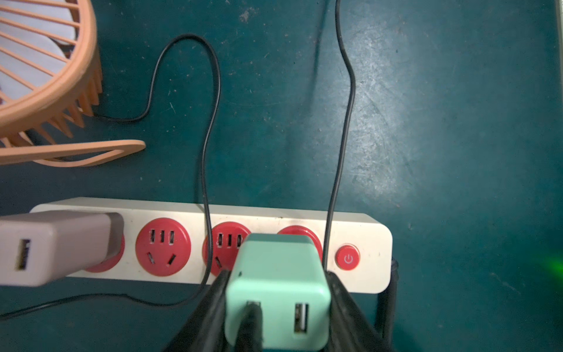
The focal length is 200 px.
Camera distance of the spot at pixel (99, 327)?
Answer: Around 15.9 cm.
distance from the mint-green adapter seen at (277, 304) to the red switch seen at (347, 258)?
Answer: It comes to 7.4 cm.
Depth reading at the taupe adapter seen at (51, 246)?
Answer: I'd say 8.9 cm.
